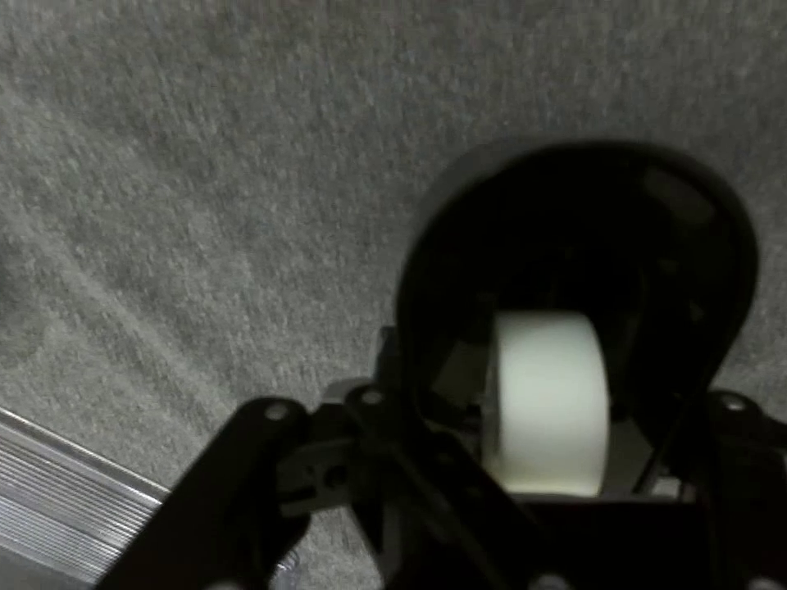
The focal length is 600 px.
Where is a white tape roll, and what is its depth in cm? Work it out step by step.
Location: (543, 451)
Opposite edges: (494, 400), (608, 406)
Apparent span = √((608 - 494)² + (406 - 400)²) = 114 px
True span ≈ 2.4 cm
Distance from the camera = focal length · true span / apparent span = 600 · 2.4 / 114 = 12.6 cm
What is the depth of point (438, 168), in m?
0.196
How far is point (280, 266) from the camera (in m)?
0.218
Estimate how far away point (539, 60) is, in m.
0.178
